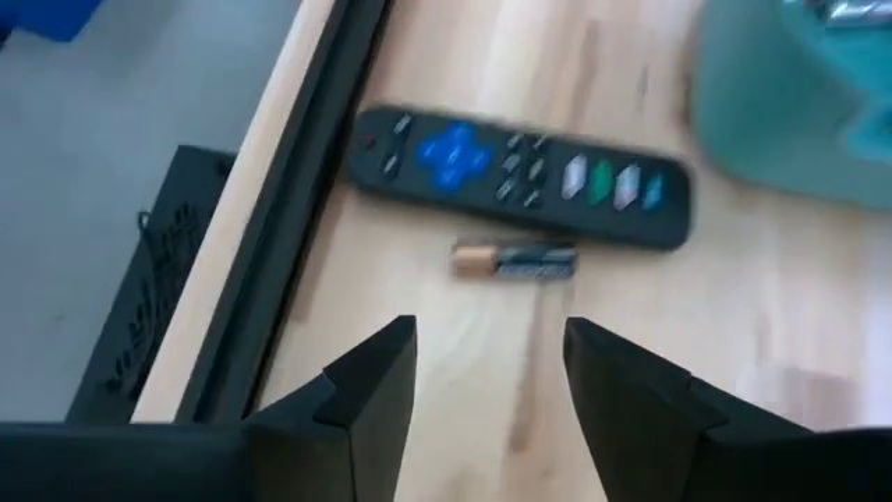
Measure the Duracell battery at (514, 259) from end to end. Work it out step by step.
True span ≈ 4.8 cm
Edges: (452, 258), (576, 261)
Span in pixels = √((576 - 452)² + (261 - 258)²) = 124 px
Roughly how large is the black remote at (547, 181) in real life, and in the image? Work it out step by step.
True span ≈ 13.5 cm
Edges: (351, 143), (692, 210)
Span in pixels = √((692 - 351)² + (210 - 143)²) = 348 px
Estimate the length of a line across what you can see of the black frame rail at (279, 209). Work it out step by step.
True span ≈ 2.3 cm
Edges: (258, 201), (317, 223)
Span in pixels = √((317 - 258)² + (223 - 201)²) = 63 px
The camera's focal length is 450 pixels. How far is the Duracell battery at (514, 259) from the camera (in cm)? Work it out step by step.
Depth = focal length · true span / span in pixels = 450 · 4.8 / 124 = 17.4 cm
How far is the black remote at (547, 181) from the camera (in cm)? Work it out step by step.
Depth = focal length · true span / span in pixels = 450 · 13.5 / 348 = 17.5 cm
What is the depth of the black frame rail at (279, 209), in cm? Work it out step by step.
Depth = focal length · true span / span in pixels = 450 · 2.3 / 63 = 16.4 cm
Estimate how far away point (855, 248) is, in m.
0.189
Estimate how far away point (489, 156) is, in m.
0.177
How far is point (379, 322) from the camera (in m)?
0.177
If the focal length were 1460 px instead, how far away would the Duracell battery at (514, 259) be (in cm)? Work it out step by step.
Depth = focal length · true span / span in pixels = 1460 · 4.8 / 124 = 56.5 cm
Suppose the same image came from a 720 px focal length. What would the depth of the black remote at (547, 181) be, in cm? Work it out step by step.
Depth = focal length · true span / span in pixels = 720 · 13.5 / 348 = 27.9 cm
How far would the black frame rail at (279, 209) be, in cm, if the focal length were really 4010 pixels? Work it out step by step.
Depth = focal length · true span / span in pixels = 4010 · 2.3 / 63 = 146.4 cm
